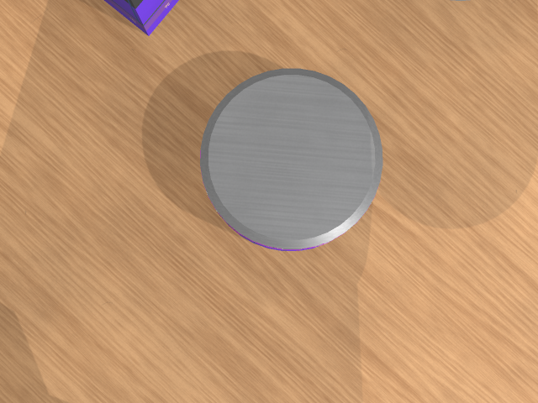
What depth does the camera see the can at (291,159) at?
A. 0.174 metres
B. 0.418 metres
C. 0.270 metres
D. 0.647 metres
B. 0.418 metres

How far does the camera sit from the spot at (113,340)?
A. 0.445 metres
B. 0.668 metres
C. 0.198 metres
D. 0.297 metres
A. 0.445 metres

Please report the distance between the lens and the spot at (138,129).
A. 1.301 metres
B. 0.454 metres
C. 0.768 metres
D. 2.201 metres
B. 0.454 metres

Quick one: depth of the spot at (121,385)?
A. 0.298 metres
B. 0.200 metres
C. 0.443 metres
C. 0.443 metres

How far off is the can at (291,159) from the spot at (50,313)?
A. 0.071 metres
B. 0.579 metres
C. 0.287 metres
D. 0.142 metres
D. 0.142 metres

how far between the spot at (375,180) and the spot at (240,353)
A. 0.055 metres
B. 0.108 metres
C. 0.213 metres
B. 0.108 metres

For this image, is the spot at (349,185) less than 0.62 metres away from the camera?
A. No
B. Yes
B. Yes

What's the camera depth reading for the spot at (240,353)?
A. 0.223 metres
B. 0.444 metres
B. 0.444 metres

